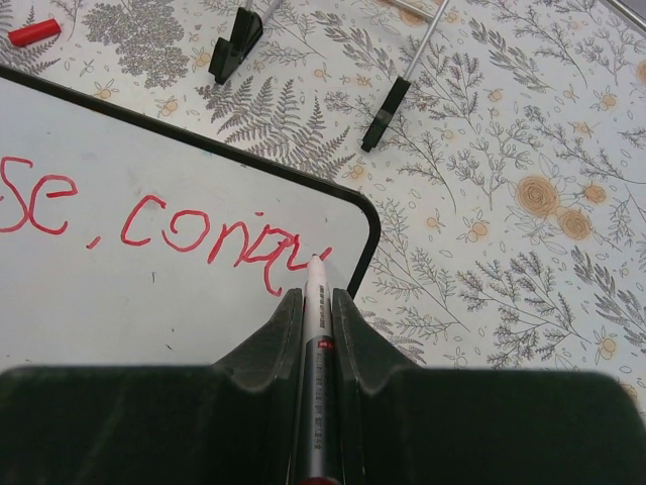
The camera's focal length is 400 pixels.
Operator: Let me know the depth of the point at x=420, y=28. Measure in centimeters. Number only.
Robot: 39.8
Operator: Let me know the depth of the point at x=329, y=311. Measure in centimeters. Number only.
Robot: 13.1
Operator: Let me know the depth of the point at x=33, y=311. Measure in centimeters. Number only.
Robot: 23.3
Operator: Let me know the depth of the point at x=175, y=445. Measure in centimeters. Number only.
Robot: 3.2
Operator: Let me know the depth of the point at x=462, y=182. Measure in centimeters. Number only.
Robot: 35.3
